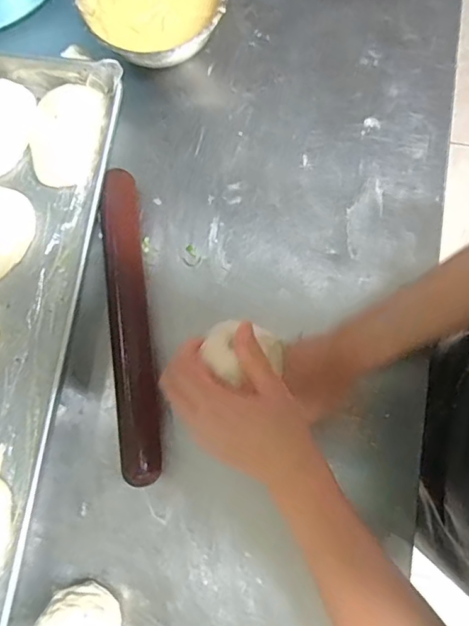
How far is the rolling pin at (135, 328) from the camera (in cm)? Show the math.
Edges: (119, 170), (144, 487)
Actual size ≈ 33.0 cm
Size in the image = √((144 − 119)² + (487 − 170)²) = 318 px
Focal length ≈ 500 px
Distance from the camera = focal length × actual size / size in the image = 500 × 33.0 / 318 = 51.9 cm
